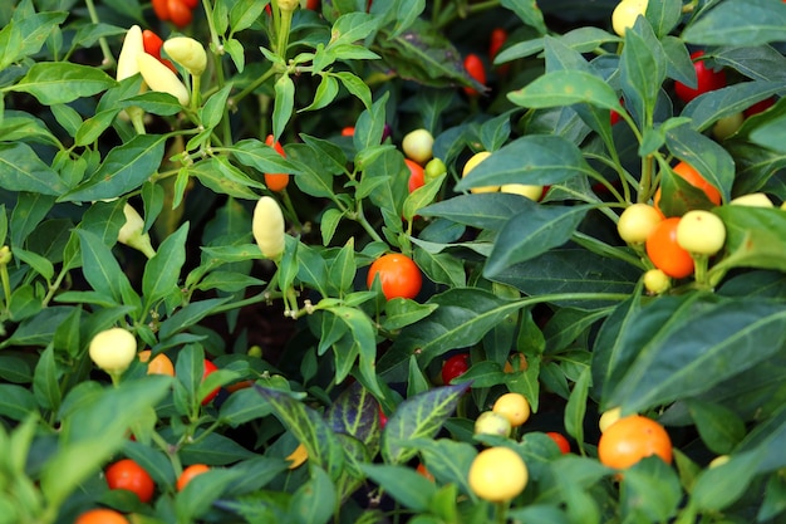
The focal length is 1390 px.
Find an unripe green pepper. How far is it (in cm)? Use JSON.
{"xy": [269, 228], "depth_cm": 52.1}
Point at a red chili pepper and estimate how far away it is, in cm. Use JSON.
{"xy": [276, 177], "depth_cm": 61.1}
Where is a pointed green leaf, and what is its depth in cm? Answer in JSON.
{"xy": [566, 91], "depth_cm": 50.2}
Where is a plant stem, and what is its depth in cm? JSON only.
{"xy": [253, 86], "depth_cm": 62.2}
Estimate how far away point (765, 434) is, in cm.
47.0
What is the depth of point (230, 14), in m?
0.594
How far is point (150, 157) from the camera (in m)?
0.570
